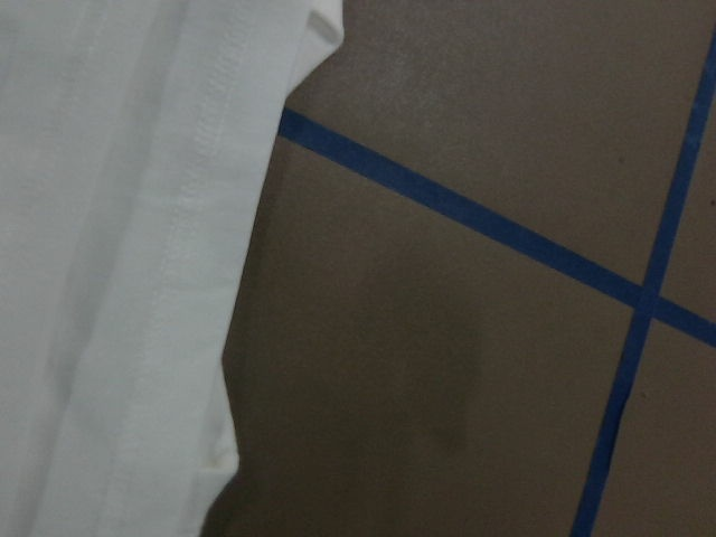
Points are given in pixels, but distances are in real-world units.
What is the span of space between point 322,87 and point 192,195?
0.196 ft

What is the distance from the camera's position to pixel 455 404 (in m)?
0.19

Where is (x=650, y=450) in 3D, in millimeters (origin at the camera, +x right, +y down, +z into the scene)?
(123, 78, 218)

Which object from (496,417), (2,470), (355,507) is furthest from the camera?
(496,417)

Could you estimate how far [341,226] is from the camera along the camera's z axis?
0.585 ft

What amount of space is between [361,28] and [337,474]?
0.15 meters

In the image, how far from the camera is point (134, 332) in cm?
14.8

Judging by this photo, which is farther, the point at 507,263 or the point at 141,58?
the point at 507,263

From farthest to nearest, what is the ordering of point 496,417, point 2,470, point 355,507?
point 496,417, point 355,507, point 2,470

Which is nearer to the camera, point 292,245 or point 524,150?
point 292,245

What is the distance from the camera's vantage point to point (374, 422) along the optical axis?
17.9 centimetres

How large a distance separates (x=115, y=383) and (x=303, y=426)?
0.195ft

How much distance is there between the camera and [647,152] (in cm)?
22.4

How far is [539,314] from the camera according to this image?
203mm

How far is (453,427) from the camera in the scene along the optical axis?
0.620ft

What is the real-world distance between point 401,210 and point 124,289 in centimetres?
9.4

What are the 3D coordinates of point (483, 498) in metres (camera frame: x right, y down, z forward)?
(0.046, 0.086, 0.192)

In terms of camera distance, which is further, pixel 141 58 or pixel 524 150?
pixel 524 150

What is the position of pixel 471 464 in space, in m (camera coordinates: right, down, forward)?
(0.041, 0.073, 0.191)

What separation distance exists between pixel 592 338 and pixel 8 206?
207 mm

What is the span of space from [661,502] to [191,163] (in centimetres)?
23.1

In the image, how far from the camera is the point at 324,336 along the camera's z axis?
0.17 metres

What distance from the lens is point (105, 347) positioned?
14.5 cm
